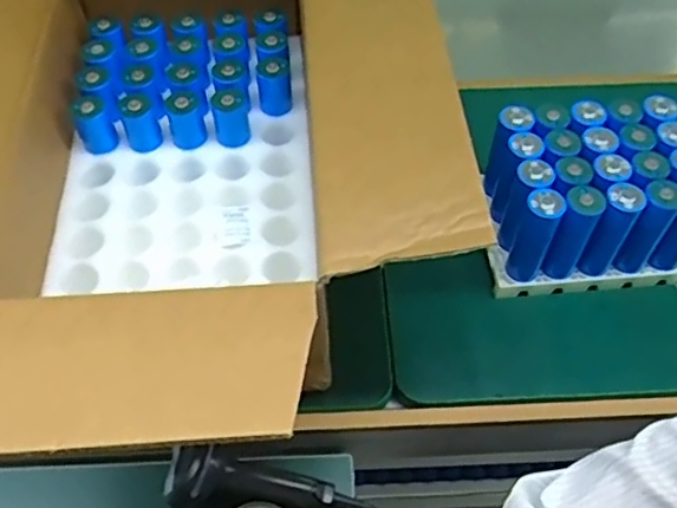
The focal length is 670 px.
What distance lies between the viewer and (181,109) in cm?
75.8

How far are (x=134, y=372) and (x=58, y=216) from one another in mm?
313

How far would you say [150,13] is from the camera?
882mm

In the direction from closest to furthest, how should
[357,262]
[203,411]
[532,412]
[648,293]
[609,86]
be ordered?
[203,411] → [357,262] → [532,412] → [648,293] → [609,86]

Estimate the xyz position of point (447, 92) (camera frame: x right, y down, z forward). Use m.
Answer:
(0.104, -0.154, 0.638)

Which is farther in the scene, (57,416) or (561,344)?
(561,344)

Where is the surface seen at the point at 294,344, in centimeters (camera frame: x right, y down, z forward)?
(-3.2, 6.5, 48.3)

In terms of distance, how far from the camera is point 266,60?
0.796 metres

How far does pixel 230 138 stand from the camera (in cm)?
78.7

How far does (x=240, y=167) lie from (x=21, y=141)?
234mm

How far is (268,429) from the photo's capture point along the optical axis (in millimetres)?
435

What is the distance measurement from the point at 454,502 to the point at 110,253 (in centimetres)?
71.0

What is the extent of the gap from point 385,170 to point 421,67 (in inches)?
4.81

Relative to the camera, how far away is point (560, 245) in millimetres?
751

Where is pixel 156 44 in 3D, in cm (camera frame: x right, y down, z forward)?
(-22.4, -25.8, 82.2)

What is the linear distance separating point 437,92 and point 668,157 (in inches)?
11.46

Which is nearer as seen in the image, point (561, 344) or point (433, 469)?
point (561, 344)

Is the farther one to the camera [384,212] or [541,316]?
[541,316]

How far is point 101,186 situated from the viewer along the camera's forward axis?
2.480 ft

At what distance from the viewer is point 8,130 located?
672mm

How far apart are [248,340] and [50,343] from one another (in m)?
0.151

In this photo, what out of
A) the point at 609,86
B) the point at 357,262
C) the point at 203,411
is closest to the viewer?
the point at 203,411

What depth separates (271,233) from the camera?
2.344 ft
